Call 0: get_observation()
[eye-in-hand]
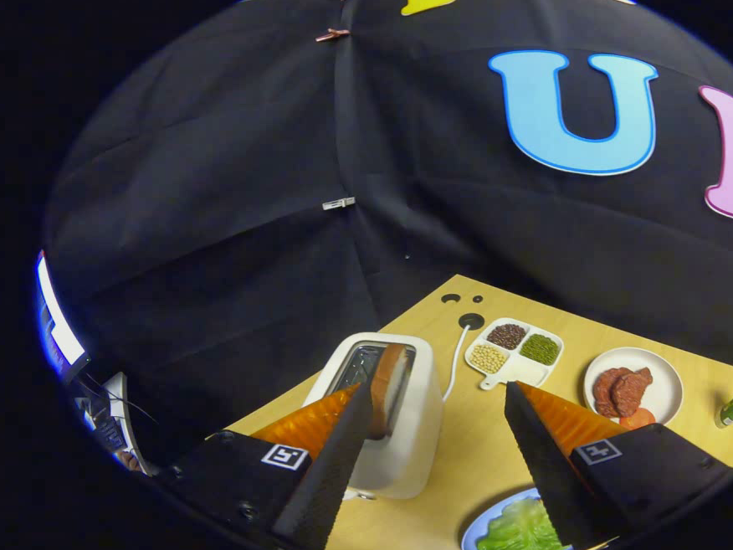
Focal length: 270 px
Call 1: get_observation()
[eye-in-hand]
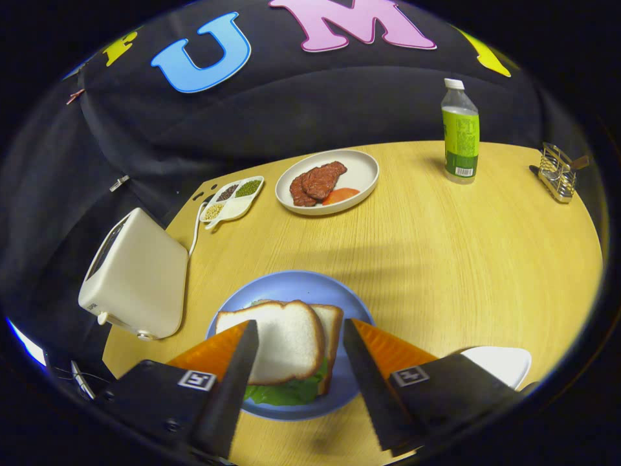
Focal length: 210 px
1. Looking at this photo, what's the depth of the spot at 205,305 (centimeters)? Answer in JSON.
{"value_cm": 27.4}
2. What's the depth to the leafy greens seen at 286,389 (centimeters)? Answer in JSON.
{"value_cm": 13.0}
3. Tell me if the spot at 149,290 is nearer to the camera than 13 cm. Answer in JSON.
{"value": false}
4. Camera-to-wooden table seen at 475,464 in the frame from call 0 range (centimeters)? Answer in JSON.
{"value_cm": 25.6}
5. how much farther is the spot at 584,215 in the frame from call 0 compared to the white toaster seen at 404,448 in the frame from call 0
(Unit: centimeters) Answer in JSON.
{"value_cm": 20.5}
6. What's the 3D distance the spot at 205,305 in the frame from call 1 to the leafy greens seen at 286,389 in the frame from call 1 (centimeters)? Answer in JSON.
{"value_cm": 20.2}
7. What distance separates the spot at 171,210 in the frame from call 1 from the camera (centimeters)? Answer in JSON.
{"value_cm": 83.7}
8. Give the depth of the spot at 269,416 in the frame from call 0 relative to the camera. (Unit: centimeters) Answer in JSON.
{"value_cm": 41.1}
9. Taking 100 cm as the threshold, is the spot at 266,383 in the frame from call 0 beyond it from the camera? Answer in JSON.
{"value": false}
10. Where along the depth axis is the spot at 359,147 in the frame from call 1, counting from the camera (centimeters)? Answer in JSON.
{"value_cm": 48.7}
